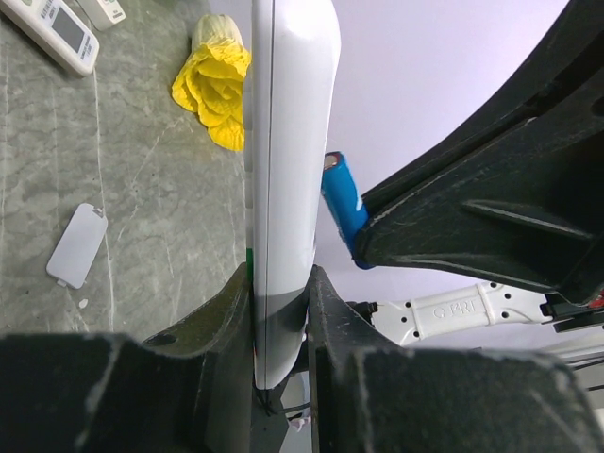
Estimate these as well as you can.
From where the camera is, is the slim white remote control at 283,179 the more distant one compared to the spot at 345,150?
Nope
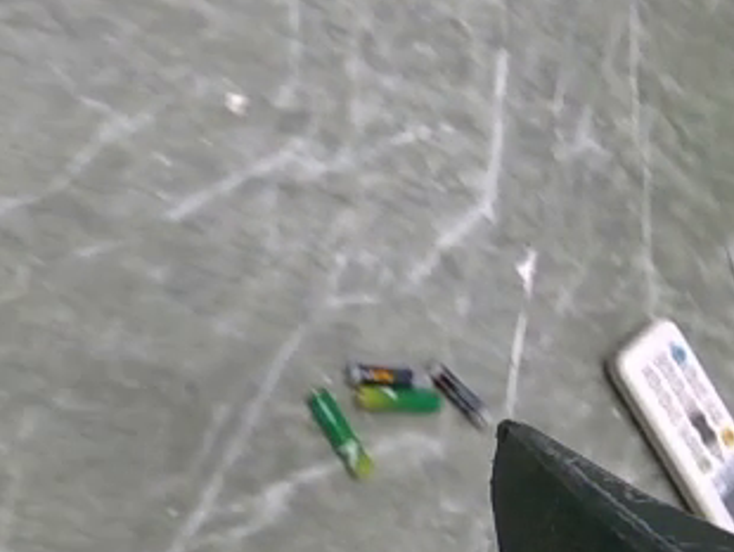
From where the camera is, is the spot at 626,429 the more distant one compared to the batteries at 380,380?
Yep
